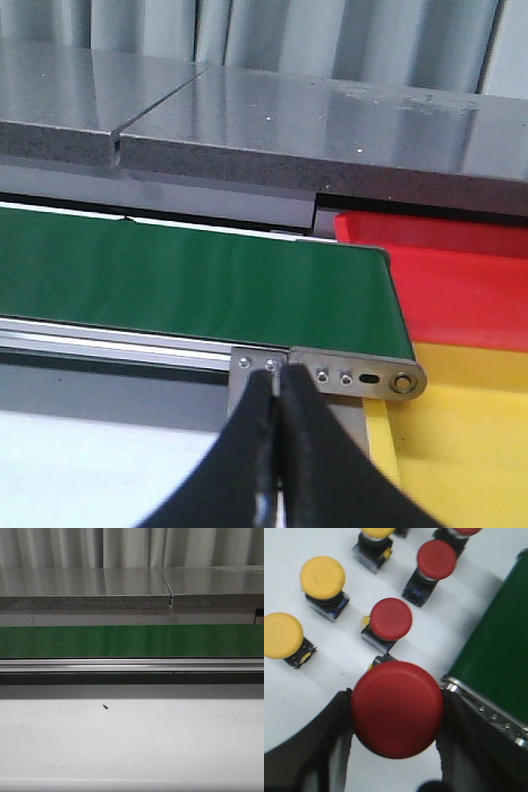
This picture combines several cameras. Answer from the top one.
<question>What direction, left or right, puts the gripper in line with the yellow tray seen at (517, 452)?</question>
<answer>right</answer>
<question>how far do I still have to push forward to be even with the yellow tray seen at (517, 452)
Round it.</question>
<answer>0.20 m</answer>
